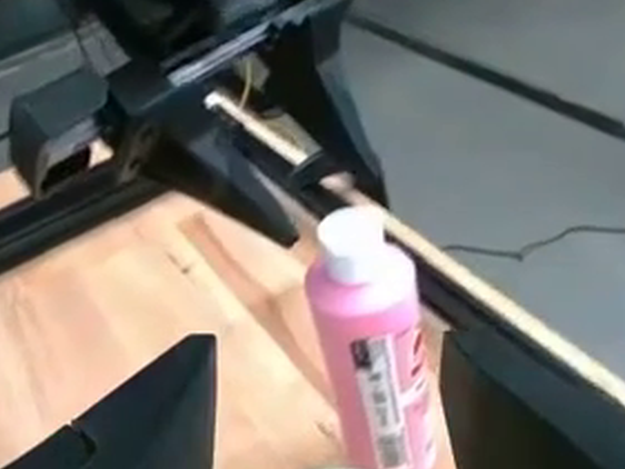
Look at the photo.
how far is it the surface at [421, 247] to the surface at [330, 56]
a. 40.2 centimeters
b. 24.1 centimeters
b.
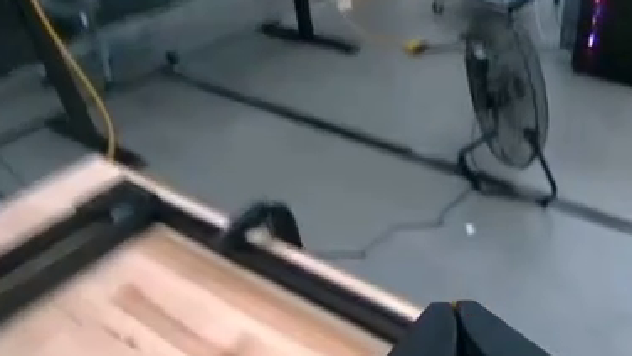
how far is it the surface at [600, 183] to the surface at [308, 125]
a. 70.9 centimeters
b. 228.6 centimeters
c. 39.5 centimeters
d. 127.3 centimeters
d.
